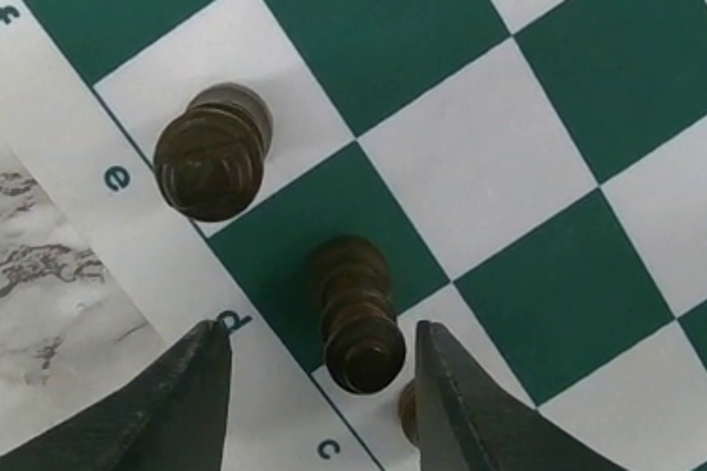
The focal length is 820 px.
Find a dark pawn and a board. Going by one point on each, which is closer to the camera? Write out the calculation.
Dark pawn: at (210, 149), depth ≈ 11.4 cm
Board: at (689, 38), depth ≈ 16.6 cm
Compare the depths: 11.4 < 16.6
Closer to the camera: dark pawn
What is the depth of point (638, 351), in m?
0.18
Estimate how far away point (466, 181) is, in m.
0.17
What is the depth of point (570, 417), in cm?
18.7
